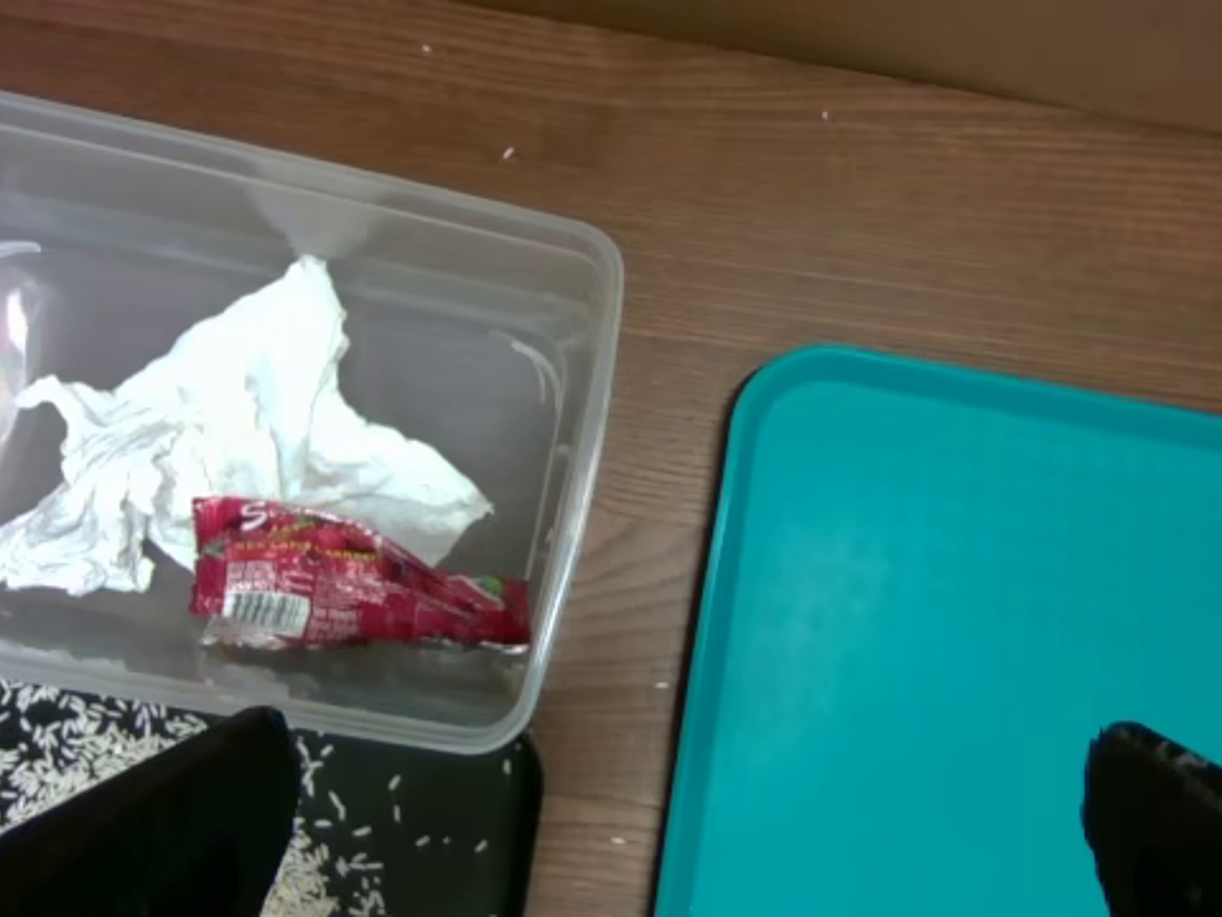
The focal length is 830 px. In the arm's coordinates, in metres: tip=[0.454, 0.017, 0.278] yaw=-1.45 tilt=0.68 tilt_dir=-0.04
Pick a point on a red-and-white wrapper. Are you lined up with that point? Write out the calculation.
Red-and-white wrapper: at (304, 582)
Where the gripper would land, going straight down: (611, 668)
Gap right in the image: about -0.124 m
Gap up in the image: about 0.033 m
Image right, in the arm's axes = (cos(yaw), sin(yaw)) = (cos(-1.45), sin(-1.45)) = (0.121, -0.993)
Image up, in the arm's axes = (-sin(yaw), cos(yaw)) = (0.993, 0.121)
Move = gap right * image right + gap up * image up = -0.124 * (0.121, -0.993) + 0.033 * (0.993, 0.121) = (0.018, 0.127) m
Target = tip + move = (0.454, 0.017) + (0.018, 0.127) = (0.472, 0.144) m
Distance to move = sqrt(0.018^2 + 0.127^2) = 0.128 m
Lined up (within 0.02 m)? 0.128 >= 0.02, so no
